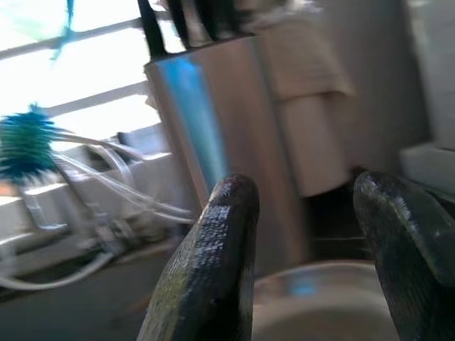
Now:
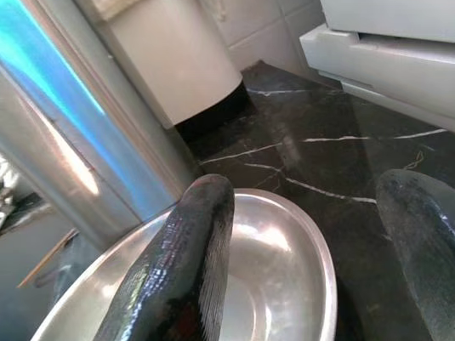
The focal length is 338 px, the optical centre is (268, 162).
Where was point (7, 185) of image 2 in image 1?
[126, 226]
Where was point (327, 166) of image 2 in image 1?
hidden
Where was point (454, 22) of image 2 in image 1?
out of view
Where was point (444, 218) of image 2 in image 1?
on the gripper
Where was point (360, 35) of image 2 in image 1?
out of view
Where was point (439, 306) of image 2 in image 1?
on the gripper
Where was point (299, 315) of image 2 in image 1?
out of view
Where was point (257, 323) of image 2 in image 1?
out of view
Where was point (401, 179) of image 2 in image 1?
on the gripper
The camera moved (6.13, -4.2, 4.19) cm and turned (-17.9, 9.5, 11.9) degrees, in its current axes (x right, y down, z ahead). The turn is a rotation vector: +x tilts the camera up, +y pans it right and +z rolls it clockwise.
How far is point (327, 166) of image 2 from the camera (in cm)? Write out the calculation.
In image 1: hidden, so can't triangulate
Depth by eye ≈ 28.7 cm
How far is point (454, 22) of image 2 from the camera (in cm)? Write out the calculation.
In image 1: out of view, so can't triangulate
Depth by eye ≈ 27.3 cm
